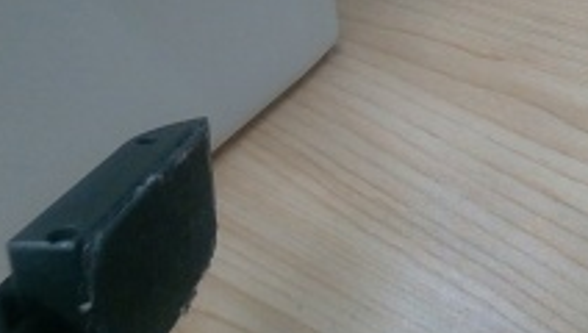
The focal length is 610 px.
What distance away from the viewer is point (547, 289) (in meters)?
0.139

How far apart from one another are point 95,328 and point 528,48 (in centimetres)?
17.7

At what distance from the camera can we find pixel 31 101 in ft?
0.460

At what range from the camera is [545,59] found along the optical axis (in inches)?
7.68

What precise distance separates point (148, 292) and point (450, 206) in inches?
4.02

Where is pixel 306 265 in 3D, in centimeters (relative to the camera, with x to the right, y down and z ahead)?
(0.4, 2.5, 16.0)

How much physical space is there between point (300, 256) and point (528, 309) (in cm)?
5.9

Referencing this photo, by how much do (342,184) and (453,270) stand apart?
0.142 ft

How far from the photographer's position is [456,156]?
17.4cm

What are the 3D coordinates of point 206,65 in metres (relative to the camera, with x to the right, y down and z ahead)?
(-0.024, -0.029, 0.174)

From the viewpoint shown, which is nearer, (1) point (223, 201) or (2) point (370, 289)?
(2) point (370, 289)

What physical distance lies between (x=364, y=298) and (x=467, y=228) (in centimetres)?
3.3

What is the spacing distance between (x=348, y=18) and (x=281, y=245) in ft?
0.358

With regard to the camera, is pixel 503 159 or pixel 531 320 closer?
pixel 531 320

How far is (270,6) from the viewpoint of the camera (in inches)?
7.26

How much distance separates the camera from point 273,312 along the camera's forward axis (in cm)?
15.3

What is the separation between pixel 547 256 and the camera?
145mm

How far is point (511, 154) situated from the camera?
0.170 meters

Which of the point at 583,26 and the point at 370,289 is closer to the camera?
the point at 370,289

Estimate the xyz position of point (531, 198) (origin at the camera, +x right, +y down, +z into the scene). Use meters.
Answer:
(0.065, 0.009, 0.158)

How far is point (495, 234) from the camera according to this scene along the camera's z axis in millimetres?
153

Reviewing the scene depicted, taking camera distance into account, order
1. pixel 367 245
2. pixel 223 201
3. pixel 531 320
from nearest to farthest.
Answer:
pixel 531 320 < pixel 367 245 < pixel 223 201

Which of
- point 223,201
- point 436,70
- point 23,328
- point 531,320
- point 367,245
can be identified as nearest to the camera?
point 23,328
